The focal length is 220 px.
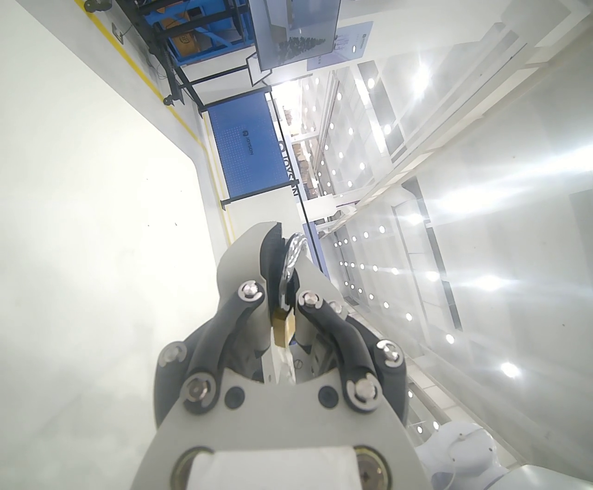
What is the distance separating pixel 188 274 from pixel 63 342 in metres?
0.298

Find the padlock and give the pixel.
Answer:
(282,326)

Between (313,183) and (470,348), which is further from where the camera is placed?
(313,183)

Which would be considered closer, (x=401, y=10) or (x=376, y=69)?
(x=401, y=10)

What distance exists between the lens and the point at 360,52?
2990mm

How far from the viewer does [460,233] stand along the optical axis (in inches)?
131.57

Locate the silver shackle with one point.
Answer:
(293, 251)

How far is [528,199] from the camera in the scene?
232.5 centimetres

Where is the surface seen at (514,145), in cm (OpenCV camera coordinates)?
(261.1, -113.2, 233.8)

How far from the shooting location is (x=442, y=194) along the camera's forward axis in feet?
11.503

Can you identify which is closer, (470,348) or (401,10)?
(401,10)

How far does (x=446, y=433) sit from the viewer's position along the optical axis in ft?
1.394

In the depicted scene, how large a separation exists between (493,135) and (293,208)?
2660mm

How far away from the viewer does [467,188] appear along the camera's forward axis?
10.047ft

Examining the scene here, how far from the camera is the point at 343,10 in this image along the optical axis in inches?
93.96

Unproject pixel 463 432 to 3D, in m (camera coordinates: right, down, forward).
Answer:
(0.357, 0.382, 0.411)

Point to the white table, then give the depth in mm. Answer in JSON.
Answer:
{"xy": [91, 184], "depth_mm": 284}

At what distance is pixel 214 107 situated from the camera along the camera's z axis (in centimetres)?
328.2

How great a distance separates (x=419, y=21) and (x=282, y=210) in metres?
2.964

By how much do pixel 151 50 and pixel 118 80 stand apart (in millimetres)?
695
